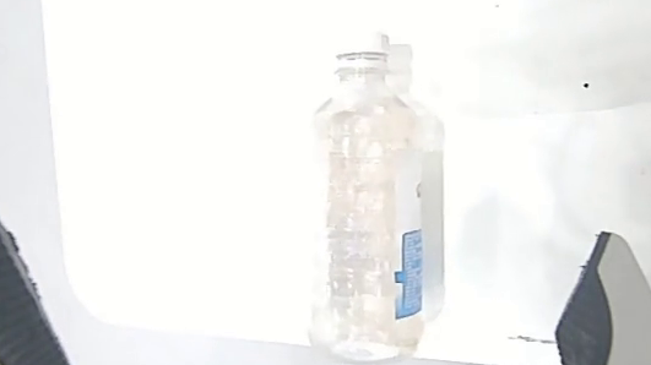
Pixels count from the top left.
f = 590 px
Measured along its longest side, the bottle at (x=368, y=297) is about 0.174 meters.
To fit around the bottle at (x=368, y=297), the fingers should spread 0.051 meters.
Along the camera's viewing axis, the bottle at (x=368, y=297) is 0.318 meters out.
